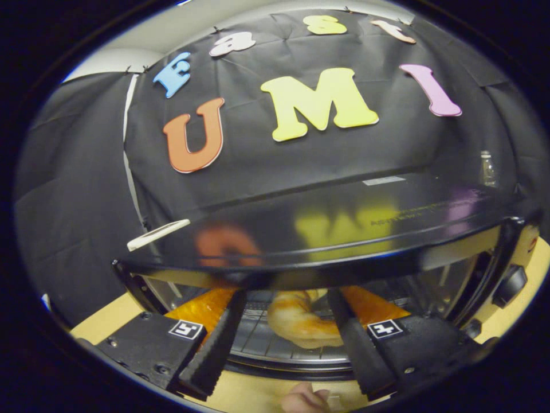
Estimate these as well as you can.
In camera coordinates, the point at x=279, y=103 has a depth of 55.5 centimetres.
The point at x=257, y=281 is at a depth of 7.8 centimetres.
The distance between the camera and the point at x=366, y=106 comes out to 47.0 centimetres.
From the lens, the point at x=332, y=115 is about 51.3 centimetres away.
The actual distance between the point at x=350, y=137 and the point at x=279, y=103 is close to 28.1 centimetres.
